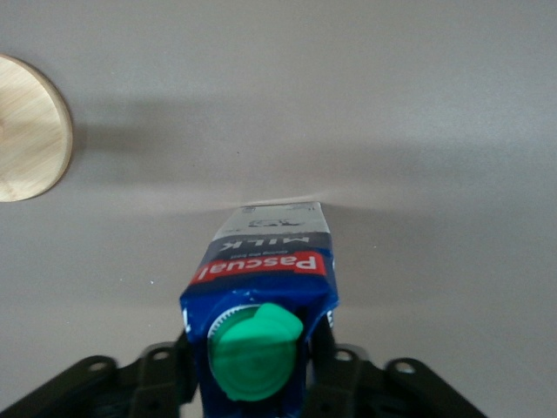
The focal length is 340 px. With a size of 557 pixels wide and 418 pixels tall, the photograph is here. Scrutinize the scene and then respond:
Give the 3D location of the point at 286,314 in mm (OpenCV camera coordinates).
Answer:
(2, 36, 120)

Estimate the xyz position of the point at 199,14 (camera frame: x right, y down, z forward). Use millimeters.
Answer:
(-67, -162, 273)

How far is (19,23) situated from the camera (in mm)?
275

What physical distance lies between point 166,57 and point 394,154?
8.34 inches

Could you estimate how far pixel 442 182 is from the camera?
11.89 inches

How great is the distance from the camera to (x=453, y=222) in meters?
0.31

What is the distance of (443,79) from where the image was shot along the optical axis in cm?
28.4

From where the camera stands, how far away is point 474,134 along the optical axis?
0.963 feet

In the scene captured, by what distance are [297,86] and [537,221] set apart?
0.25 metres

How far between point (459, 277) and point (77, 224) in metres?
0.36

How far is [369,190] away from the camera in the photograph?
0.30 metres

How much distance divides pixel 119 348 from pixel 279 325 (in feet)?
0.95

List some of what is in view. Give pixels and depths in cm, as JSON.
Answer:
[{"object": "carton", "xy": [261, 261], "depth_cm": 14.9}]

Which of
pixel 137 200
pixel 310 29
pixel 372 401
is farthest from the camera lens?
pixel 137 200

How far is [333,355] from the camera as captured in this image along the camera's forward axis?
0.383ft

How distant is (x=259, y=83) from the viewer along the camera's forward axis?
0.934 ft

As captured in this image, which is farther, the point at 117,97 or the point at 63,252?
the point at 63,252

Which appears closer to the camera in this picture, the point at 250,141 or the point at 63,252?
the point at 250,141
